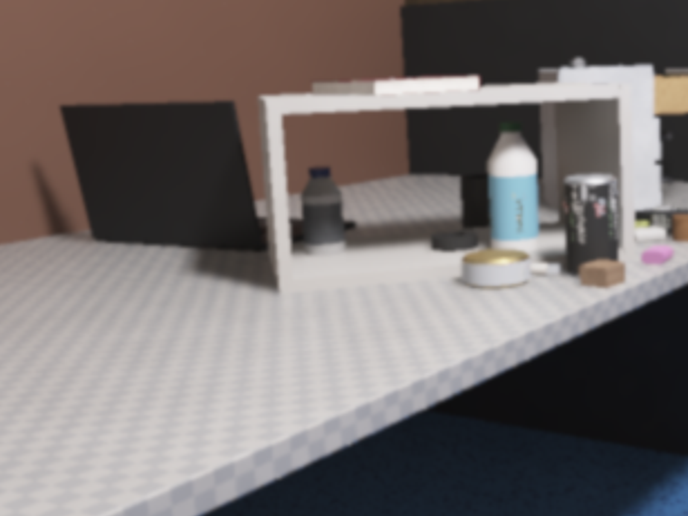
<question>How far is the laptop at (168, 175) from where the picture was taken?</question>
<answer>6 ft</answer>
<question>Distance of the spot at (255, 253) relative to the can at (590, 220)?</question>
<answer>2 ft</answer>
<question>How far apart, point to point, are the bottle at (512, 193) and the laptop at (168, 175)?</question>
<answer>2 ft</answer>
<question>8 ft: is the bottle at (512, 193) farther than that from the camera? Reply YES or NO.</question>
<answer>NO</answer>
